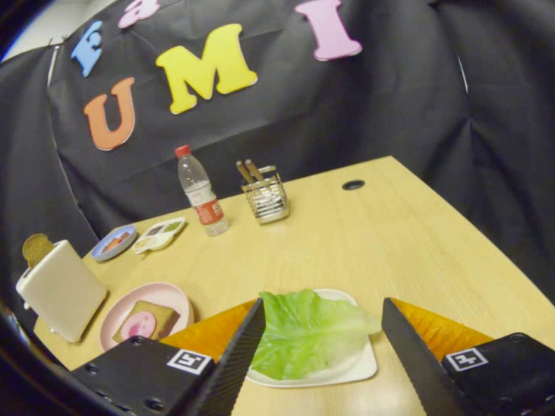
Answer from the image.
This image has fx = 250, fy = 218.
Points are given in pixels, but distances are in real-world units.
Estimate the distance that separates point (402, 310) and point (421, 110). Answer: Roughly 860 mm
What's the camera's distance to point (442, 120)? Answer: Roughly 680 mm
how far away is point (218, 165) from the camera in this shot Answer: Roughly 881 mm
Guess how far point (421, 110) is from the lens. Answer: Roughly 690 mm
